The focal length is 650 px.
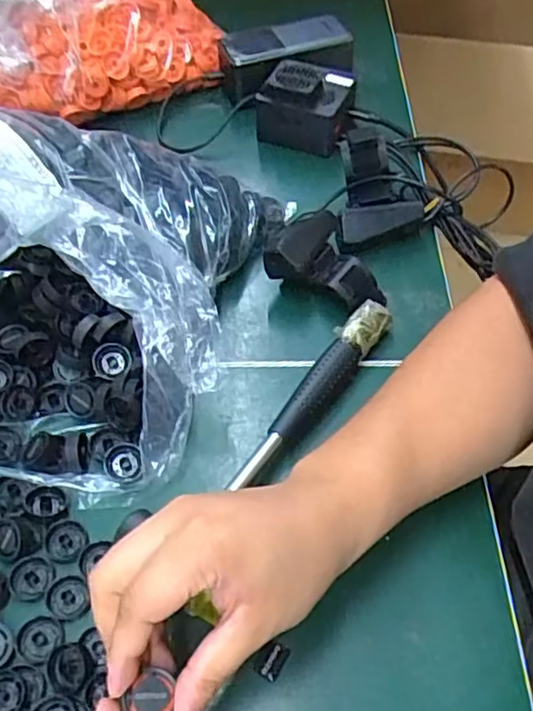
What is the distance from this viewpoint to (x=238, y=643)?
28.5cm

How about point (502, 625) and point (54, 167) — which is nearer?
point (502, 625)

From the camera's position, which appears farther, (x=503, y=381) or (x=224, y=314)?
(x=224, y=314)

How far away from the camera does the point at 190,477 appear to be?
1.424ft

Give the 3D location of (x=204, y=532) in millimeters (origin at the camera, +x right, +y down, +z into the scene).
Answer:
(-27, 77, 277)

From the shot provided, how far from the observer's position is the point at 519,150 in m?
1.242

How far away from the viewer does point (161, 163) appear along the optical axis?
516 millimetres

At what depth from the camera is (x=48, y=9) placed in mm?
610

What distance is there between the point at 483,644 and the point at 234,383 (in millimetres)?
231

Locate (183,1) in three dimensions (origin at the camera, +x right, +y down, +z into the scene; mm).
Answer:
(-87, -374, 704)

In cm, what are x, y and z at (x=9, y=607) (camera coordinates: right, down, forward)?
(-14.9, 14.7, 37.2)

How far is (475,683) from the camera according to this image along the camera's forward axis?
1.126 feet

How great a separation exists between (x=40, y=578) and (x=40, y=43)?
0.499 m

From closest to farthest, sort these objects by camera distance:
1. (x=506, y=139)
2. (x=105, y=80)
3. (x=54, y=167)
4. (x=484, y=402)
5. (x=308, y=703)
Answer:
(x=308, y=703), (x=484, y=402), (x=54, y=167), (x=105, y=80), (x=506, y=139)

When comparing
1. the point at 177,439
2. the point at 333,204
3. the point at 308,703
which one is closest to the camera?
the point at 308,703

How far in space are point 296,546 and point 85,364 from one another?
0.231 metres

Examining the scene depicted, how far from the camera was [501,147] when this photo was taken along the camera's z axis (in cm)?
123.1

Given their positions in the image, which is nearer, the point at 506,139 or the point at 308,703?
the point at 308,703

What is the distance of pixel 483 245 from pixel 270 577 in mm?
370

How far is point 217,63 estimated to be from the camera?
667 mm

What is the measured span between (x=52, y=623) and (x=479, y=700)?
0.242 m

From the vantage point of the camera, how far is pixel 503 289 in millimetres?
415

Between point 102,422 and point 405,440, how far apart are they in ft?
0.682
